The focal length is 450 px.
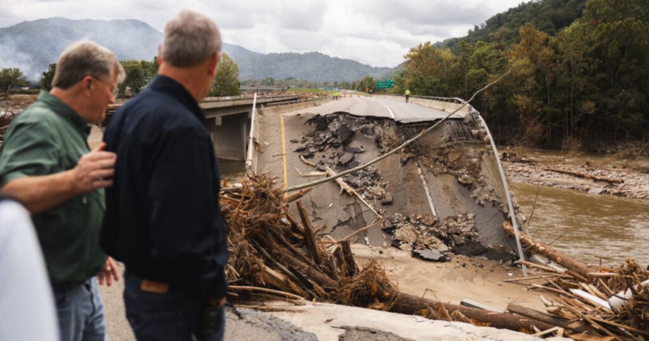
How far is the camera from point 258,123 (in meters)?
17.8

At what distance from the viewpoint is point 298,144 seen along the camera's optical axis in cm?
1531

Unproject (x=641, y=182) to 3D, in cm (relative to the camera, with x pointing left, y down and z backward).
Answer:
(-1972, 73, -2772)

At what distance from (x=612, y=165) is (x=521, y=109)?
13.0 m

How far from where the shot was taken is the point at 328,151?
14.7 m

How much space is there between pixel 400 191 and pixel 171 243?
11.7m

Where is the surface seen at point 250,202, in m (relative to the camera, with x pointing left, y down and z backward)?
(1.11, 0.47, -6.65)

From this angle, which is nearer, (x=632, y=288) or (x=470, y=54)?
(x=632, y=288)

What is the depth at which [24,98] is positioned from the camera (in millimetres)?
22031

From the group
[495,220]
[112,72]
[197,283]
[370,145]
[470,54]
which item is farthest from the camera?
[470,54]

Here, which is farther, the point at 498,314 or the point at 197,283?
the point at 498,314

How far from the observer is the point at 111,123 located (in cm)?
205

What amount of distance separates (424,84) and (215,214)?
5996 cm

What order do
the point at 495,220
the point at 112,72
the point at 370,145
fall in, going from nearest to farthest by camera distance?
1. the point at 112,72
2. the point at 495,220
3. the point at 370,145

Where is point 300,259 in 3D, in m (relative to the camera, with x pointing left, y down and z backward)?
(0.37, 1.34, -6.72)

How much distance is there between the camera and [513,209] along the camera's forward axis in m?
12.0

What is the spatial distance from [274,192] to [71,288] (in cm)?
469

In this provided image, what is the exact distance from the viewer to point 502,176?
490 inches

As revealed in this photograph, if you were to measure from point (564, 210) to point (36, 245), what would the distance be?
24673mm

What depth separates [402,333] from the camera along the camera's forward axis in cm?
489

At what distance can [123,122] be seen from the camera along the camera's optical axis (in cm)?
197

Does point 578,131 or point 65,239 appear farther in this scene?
point 578,131

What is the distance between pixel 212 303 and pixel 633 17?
5040 centimetres
